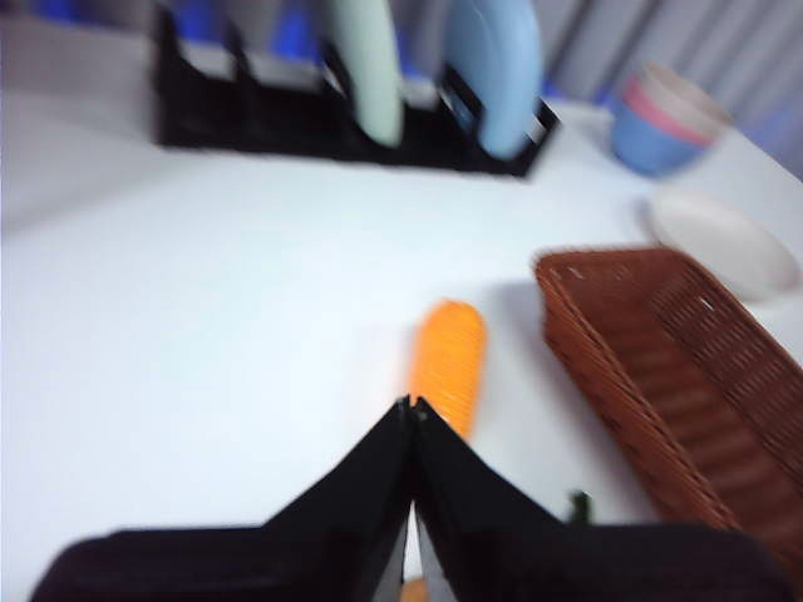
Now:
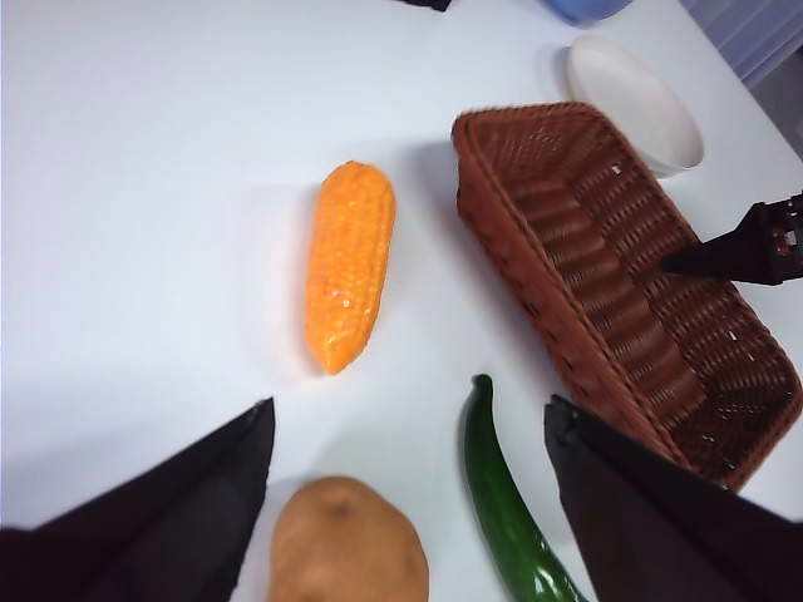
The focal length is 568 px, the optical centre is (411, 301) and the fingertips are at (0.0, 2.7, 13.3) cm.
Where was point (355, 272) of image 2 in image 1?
[451, 391]
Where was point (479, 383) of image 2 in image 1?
[579, 503]
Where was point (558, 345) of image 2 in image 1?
[640, 458]
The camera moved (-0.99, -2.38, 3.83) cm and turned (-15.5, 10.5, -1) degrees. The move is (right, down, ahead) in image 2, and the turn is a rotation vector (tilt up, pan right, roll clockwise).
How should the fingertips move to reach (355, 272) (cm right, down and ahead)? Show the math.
Match in image 1: (451, 391)
Lens distortion: small
Without the rotation = (451, 391) rotated by (15.5, -10.5, 1) degrees = (346, 236)
Shift in y = 236 − 272 = -36 px
Pixels from centre = 236 − 301 = -65 px
Depth = (focal length × move down − pixels from centre × move ahead) / shift = (568 × (-2.38) − (-65) × 3.83) / (-36) = (-1351.84 − (-248.95)) / (-36) = -1102.89 / (-36) = 30.6 cm
Right of the camera = (x − centre x) × depth / focal length = (355 − 411) × 30.6 / 568 = -3.0 cm
Down from the camera = (y − centre y) × depth / focal length = (272 − 301) × 30.6 / 568 = -1.6 cm
From the fingertips = (right, down, depth) − fingertips = (-3.0, -1.6, 30.6) − (0.0, 2.7, 13.3) = (-3.0, -4.3, 17.3) cm
Is that point where the fingertips would close? no
